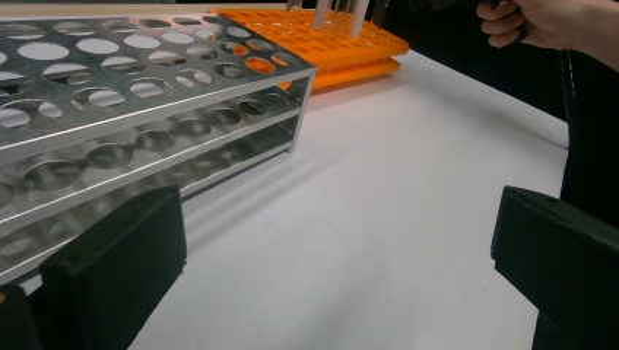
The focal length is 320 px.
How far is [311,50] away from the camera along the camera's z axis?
310 mm

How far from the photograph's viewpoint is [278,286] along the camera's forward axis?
0.169 metres

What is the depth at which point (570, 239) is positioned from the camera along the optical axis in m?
0.065

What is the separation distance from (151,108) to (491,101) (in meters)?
0.490

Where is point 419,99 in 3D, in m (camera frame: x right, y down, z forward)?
(0.144, -0.099, 0.414)

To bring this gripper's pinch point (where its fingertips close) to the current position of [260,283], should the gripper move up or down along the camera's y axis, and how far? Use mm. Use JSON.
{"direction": "down", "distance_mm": 50}

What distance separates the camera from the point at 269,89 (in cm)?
23.2

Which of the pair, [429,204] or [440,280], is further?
[429,204]

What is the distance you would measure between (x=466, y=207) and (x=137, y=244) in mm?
260

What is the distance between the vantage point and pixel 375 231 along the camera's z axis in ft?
0.715

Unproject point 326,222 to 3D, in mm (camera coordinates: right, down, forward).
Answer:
(11, 32, 212)

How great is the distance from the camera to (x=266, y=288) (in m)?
0.166

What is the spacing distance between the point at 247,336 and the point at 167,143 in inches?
4.05

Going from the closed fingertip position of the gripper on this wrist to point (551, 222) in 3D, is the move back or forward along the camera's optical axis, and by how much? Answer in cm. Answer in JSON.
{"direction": "back", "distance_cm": 4.4}

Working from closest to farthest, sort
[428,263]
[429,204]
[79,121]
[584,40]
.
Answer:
[79,121] < [428,263] < [429,204] < [584,40]

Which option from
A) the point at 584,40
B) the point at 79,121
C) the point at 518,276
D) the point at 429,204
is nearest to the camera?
the point at 518,276

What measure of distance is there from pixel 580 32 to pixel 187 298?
453mm

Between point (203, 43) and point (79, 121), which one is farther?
point (203, 43)

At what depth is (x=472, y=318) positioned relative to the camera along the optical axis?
0.185m

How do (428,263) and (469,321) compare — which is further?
(428,263)

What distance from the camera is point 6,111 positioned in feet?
0.360

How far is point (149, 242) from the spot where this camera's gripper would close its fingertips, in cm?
6.3

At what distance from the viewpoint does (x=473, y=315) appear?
187 millimetres

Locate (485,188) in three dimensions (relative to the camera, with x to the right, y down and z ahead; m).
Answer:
(0.163, 0.013, 0.294)

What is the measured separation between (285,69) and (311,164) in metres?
0.082

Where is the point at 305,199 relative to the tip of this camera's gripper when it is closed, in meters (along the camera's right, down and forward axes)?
(-0.012, 0.009, 0.110)

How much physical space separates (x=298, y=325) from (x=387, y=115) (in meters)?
0.261
